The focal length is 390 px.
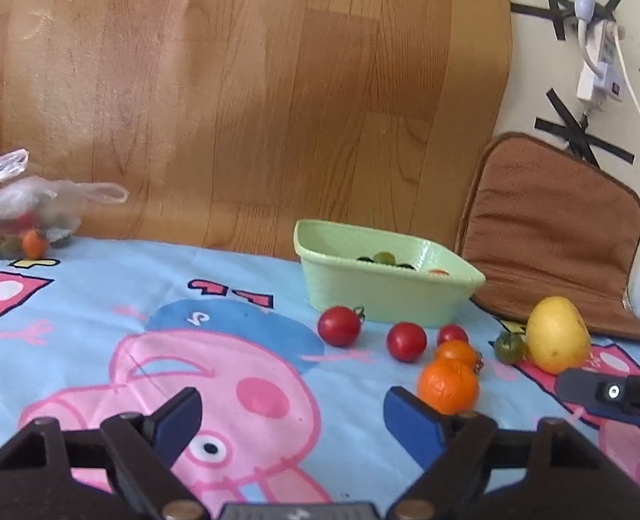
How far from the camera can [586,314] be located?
0.43 meters

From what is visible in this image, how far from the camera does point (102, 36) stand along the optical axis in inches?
15.76

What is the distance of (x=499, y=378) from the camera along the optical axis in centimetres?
26.6

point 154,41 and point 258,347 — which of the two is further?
point 154,41

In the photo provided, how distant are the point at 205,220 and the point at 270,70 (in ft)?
0.69

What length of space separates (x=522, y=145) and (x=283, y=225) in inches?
13.77

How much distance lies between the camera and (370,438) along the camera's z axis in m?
0.19

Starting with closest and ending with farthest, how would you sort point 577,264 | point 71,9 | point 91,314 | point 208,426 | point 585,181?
1. point 208,426
2. point 91,314
3. point 71,9
4. point 585,181
5. point 577,264

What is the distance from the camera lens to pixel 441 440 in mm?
95

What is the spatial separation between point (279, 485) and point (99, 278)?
26.5 cm

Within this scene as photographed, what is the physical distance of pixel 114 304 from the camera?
278 mm

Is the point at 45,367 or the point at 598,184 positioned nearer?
the point at 45,367

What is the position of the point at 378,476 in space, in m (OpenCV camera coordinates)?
(0.029, 0.101, 0.164)

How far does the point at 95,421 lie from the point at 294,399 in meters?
0.11

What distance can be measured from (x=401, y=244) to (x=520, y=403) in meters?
0.26

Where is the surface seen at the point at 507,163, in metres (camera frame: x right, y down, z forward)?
(0.258, -0.138, 0.485)

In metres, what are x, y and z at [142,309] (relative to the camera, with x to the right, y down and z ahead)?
(-0.136, 0.036, 0.277)

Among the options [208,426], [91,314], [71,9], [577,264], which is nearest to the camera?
[208,426]

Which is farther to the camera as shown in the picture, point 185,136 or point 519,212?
point 519,212

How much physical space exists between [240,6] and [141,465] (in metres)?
0.50

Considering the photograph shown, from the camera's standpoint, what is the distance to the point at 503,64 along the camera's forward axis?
42.4cm

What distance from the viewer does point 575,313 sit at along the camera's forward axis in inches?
10.64

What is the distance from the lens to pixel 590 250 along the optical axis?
525 mm
